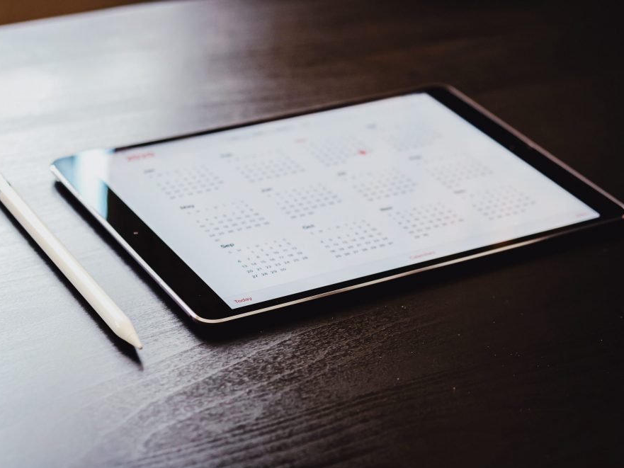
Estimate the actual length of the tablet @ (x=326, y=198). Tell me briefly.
close to 10.3 inches

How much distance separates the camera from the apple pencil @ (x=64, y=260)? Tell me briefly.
Depth: 23.0 inches.

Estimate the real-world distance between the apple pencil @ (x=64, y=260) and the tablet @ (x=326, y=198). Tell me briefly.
About 5.4 inches.

